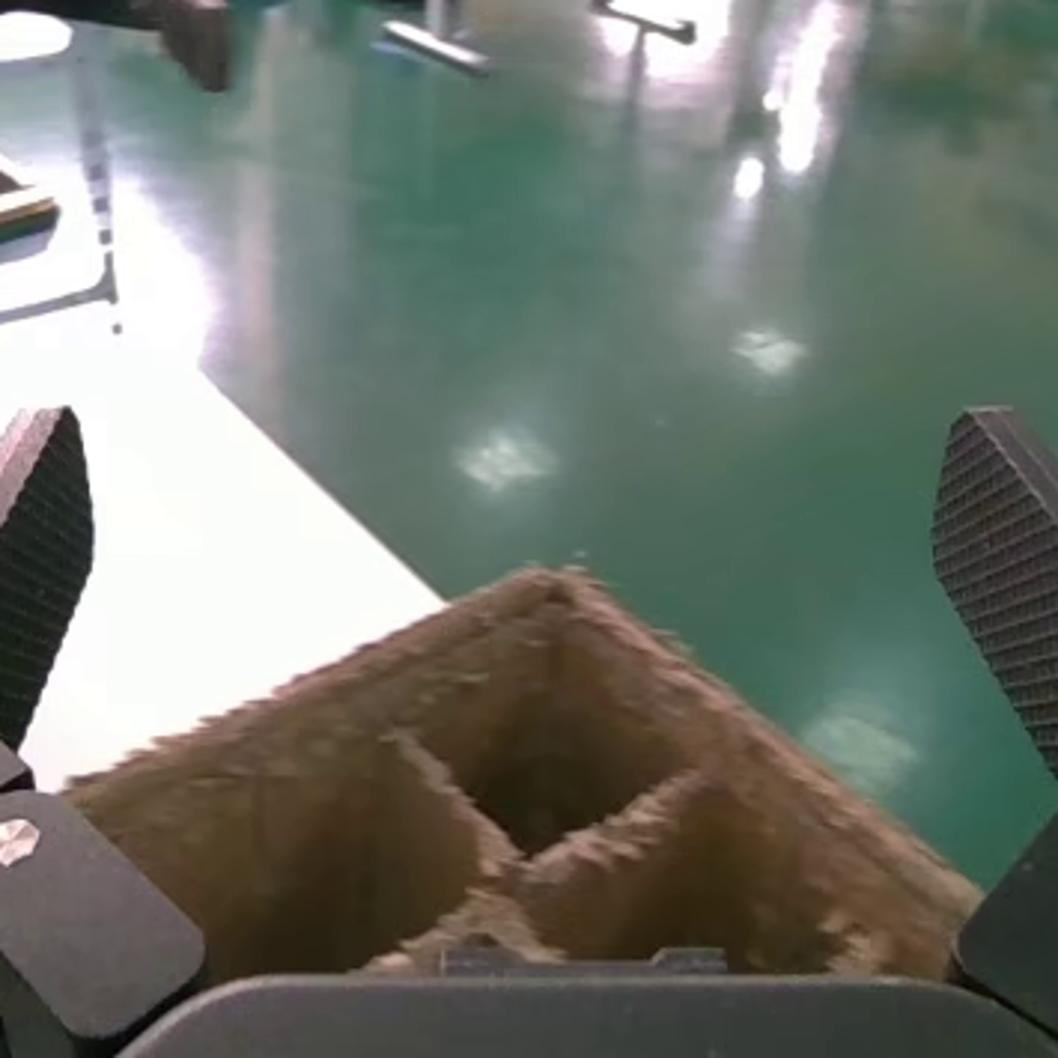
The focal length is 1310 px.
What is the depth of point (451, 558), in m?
1.967
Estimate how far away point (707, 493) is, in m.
2.119
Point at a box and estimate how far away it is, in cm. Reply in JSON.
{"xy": [508, 782], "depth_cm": 52.9}
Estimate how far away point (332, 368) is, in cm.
242.7
